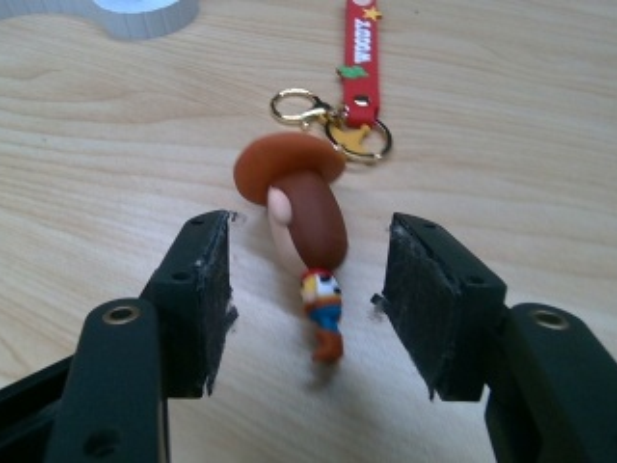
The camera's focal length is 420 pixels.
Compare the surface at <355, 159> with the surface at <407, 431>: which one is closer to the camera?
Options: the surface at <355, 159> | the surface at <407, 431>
the surface at <407, 431>
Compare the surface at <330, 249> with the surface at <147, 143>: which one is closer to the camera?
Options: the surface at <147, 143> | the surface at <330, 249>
the surface at <330, 249>
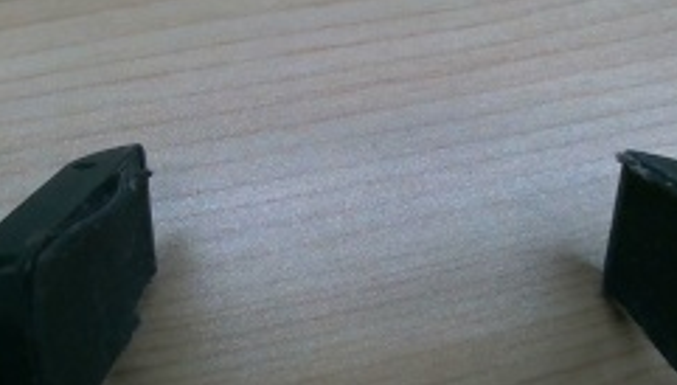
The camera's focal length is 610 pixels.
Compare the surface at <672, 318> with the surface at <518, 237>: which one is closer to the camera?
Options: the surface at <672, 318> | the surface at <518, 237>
the surface at <672, 318>
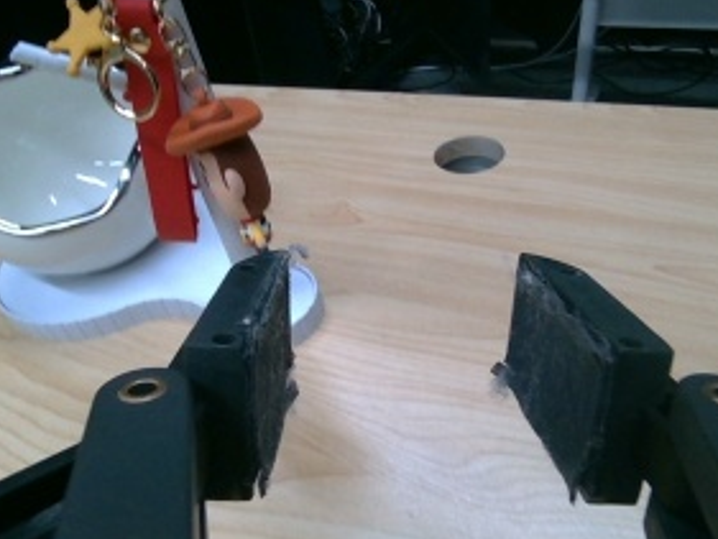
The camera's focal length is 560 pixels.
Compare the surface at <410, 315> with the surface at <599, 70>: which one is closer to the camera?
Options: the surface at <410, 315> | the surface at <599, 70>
the surface at <410, 315>
